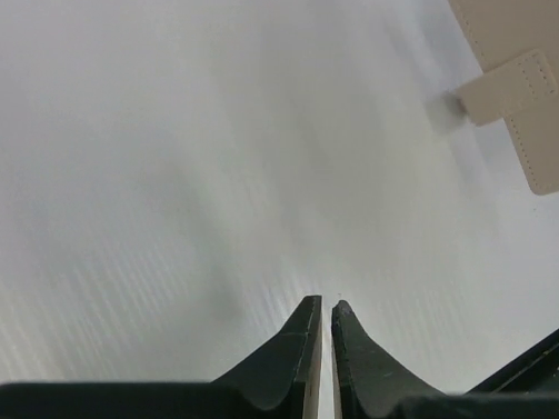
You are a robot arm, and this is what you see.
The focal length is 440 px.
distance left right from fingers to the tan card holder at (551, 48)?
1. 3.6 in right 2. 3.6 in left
1. 3.6 in right
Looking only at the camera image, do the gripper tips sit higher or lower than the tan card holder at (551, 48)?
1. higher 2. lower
2. lower
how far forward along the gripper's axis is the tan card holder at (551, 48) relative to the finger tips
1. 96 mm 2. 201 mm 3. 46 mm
1. 96 mm
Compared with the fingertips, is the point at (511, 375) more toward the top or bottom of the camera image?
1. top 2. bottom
2. bottom
